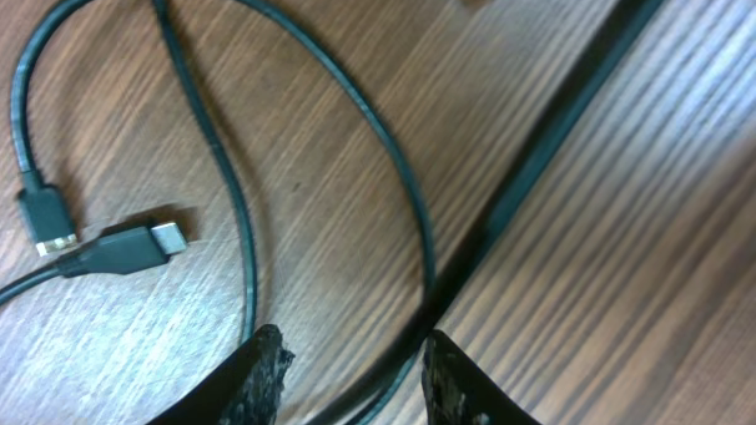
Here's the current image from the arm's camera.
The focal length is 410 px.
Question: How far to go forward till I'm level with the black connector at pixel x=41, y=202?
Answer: Still 7.2 cm.

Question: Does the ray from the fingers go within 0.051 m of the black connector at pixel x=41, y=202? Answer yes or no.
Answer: No

